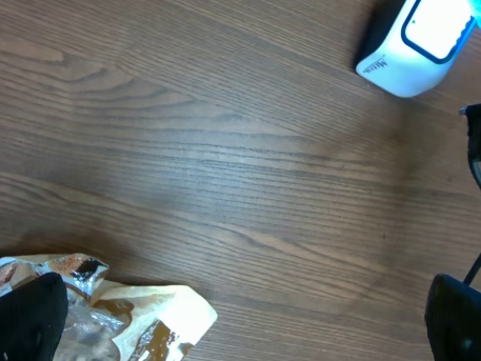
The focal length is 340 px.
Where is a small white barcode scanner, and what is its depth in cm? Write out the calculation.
Pixel: (422, 23)
Opposite edges: (381, 6), (458, 52)
Span in the image = √((458 − 381)² + (52 − 6)²) = 90 px
True span ≈ 10.5 cm
Distance from the camera = focal length × true span / span in the image = 340 × 10.5 / 90 = 39.7 cm
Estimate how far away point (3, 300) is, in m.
0.072
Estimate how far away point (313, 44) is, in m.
0.408
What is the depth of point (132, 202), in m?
0.345
